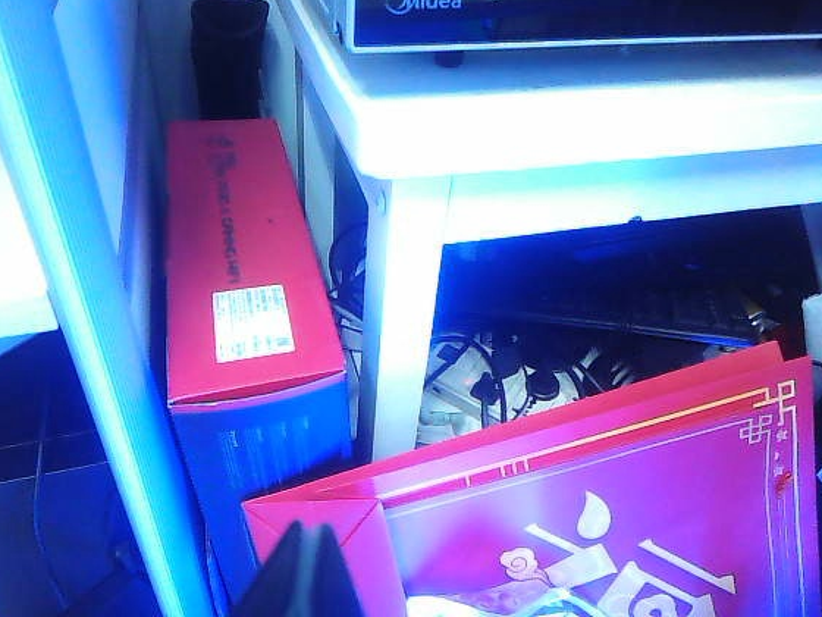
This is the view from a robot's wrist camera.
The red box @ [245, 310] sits 45.3 centimeters from the camera.
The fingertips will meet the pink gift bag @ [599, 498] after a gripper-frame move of 16.5 centimeters right, 29.4 centimeters down and 27.2 centimeters forward.
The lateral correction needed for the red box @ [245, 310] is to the left.
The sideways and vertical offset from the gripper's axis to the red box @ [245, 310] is 8.2 centimeters left and 16.7 centimeters down.
